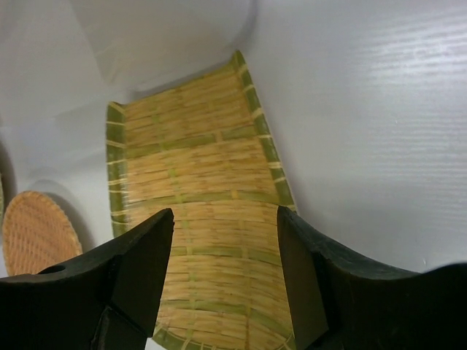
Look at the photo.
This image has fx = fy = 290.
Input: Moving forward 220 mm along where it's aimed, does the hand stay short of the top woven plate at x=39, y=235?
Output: No.
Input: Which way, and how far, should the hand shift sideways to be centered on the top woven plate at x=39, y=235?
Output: Left: 236 mm.
